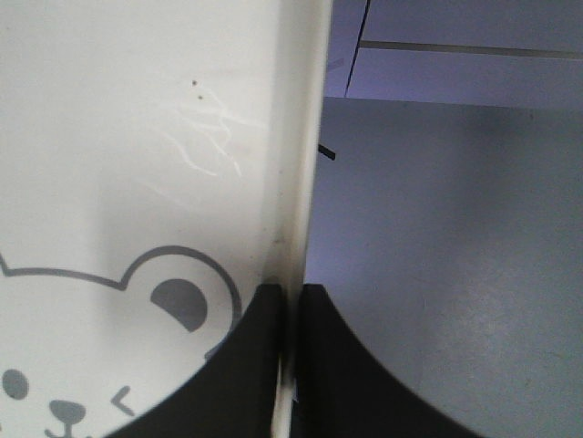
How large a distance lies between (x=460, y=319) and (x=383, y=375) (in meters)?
1.045

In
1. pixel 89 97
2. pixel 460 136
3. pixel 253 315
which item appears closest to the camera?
pixel 253 315

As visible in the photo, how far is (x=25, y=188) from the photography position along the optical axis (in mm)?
132

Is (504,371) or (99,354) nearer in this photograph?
(99,354)

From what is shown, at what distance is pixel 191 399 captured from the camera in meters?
0.068

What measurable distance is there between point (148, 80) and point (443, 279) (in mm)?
1050

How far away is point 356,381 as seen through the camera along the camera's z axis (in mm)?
74

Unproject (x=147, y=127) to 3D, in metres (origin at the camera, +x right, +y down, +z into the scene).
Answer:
(-0.041, -0.021, 0.127)

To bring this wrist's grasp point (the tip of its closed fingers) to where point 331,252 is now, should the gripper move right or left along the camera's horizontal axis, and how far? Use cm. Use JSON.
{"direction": "right", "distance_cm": 9.3}

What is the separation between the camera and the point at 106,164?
0.129 m

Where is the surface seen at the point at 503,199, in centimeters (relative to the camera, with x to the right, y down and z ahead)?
(47.8, -1.0, 103.4)

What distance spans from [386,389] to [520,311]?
3.719 feet

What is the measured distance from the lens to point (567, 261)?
1.035 meters

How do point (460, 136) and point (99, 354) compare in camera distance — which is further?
point (460, 136)

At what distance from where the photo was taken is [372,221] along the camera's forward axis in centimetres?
103.9

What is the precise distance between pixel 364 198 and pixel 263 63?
936mm

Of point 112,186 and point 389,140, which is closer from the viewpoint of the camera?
point 112,186

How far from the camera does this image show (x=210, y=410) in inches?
2.55

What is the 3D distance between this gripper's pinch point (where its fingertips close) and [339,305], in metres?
0.830

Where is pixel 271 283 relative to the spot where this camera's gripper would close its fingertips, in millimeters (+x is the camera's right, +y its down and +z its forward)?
(-6, -7, 11)

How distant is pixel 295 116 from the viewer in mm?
126

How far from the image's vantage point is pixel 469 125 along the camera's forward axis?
39.44 inches

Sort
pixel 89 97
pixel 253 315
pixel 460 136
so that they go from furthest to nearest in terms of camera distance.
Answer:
pixel 460 136
pixel 89 97
pixel 253 315

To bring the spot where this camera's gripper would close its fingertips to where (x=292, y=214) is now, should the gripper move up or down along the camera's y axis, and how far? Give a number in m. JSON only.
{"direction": "up", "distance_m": 0.027}

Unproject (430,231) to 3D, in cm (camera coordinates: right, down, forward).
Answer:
(31.5, 6.3, 103.4)

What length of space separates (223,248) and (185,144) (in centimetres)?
3.2

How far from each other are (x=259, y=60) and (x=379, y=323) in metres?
1.041
